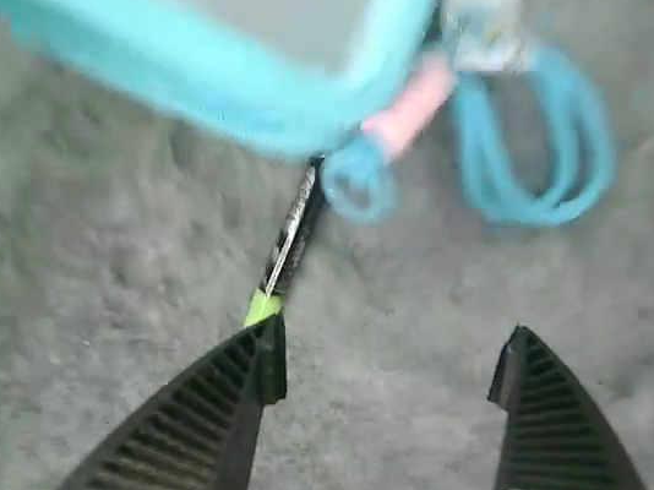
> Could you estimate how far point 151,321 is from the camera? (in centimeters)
21.0 cm.
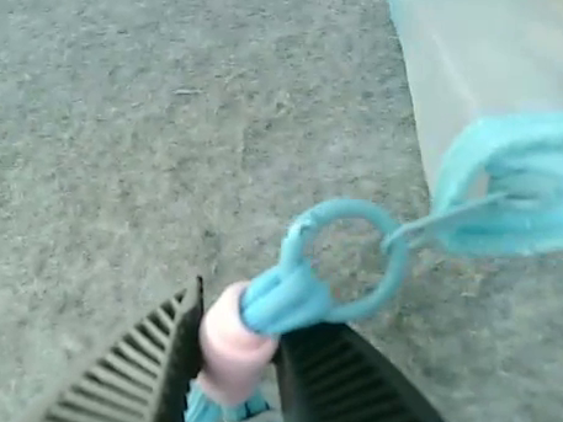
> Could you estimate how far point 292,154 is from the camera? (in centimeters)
22.9 cm.
